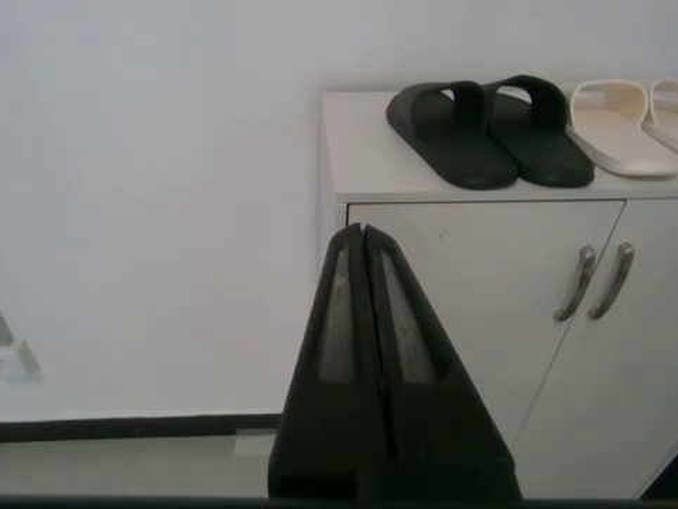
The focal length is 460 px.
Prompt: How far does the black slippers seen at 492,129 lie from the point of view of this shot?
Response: I'd estimate 44.9 cm.

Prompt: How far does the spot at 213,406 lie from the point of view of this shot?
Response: I'd estimate 95.4 cm.

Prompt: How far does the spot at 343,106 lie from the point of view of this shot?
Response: I'd estimate 54.7 cm.

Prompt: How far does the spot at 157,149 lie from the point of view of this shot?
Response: I'd estimate 63.3 cm.

